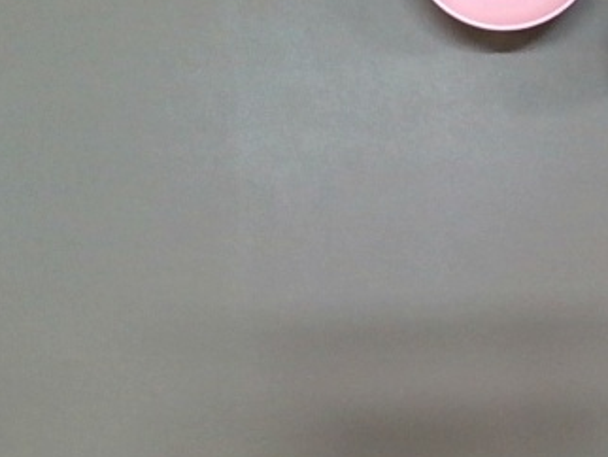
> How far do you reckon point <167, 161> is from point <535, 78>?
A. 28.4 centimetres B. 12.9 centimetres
A. 28.4 centimetres
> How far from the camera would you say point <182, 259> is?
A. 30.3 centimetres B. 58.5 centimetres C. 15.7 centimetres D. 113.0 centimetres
B. 58.5 centimetres
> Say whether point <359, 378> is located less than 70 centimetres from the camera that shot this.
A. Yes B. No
A. Yes
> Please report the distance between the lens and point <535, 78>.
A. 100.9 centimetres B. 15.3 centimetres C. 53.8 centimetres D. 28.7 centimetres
C. 53.8 centimetres
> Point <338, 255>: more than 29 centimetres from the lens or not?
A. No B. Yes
B. Yes
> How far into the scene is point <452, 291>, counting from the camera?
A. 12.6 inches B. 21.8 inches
B. 21.8 inches
